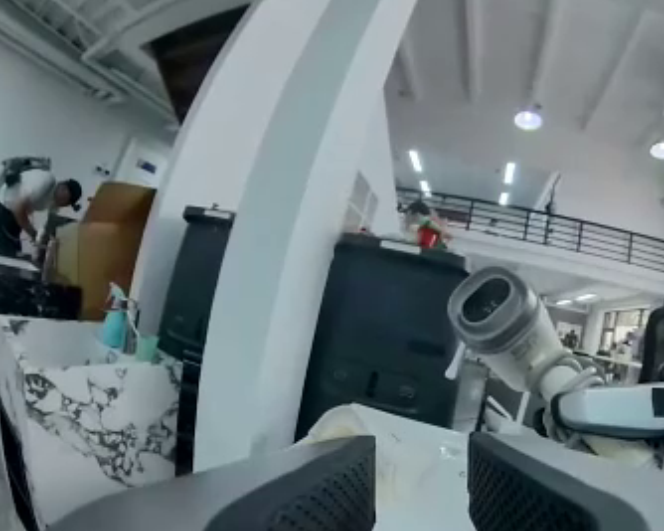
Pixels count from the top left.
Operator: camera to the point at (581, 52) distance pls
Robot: Maybe 3.4 m.
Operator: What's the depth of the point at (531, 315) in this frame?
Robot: About 0.2 m.
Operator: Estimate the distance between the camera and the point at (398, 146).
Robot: The point at (398, 146) sits about 6.7 m away.
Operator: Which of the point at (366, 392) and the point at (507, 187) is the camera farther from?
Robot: Farther: the point at (507, 187)
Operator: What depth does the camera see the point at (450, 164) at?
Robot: 6.4 m.
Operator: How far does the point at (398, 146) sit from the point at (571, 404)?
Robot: Just about 7.3 m.
